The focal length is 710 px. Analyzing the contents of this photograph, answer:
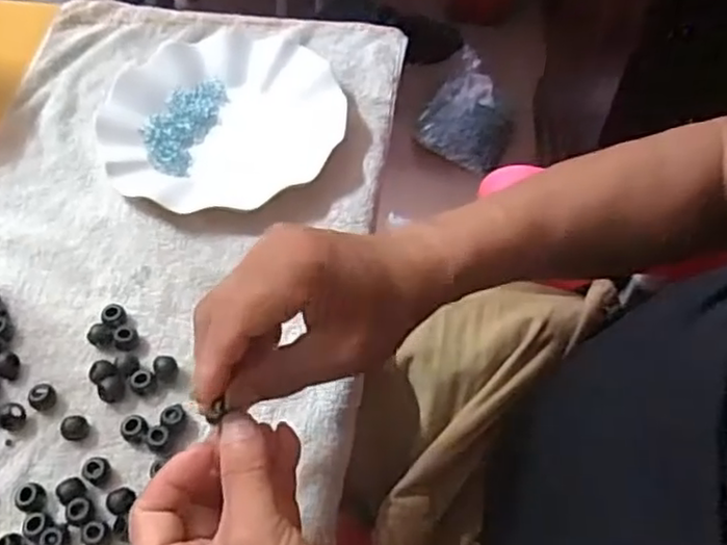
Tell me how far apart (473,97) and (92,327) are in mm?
829

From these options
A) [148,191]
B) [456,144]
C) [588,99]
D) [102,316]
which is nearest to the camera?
[102,316]

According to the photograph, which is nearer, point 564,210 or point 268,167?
point 564,210

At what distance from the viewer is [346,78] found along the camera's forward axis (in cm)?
58.1

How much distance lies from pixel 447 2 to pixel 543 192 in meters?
1.230

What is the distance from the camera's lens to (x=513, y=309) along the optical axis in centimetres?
50.4

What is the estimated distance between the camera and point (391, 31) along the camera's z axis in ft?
2.021

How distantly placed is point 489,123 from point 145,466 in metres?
0.934

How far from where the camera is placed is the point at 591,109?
108.1 cm

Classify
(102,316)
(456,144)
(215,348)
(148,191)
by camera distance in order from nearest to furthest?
(215,348) → (102,316) → (148,191) → (456,144)

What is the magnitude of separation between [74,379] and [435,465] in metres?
0.230

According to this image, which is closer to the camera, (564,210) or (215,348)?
(215,348)

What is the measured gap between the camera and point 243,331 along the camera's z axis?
0.306 metres

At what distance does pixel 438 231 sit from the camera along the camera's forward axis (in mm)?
369

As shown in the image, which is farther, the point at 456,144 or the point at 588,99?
the point at 456,144

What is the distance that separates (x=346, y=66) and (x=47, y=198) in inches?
10.27

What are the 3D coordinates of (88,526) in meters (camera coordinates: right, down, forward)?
(-0.145, 0.134, 0.368)

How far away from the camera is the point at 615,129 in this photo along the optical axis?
38.83 inches

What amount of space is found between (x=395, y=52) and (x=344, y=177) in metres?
0.147

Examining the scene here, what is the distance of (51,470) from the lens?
39.4cm

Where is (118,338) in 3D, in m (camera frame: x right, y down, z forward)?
(-0.151, 0.041, 0.430)

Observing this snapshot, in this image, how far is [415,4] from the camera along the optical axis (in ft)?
5.019

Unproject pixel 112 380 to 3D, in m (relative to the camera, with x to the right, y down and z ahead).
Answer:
(-0.149, 0.064, 0.413)
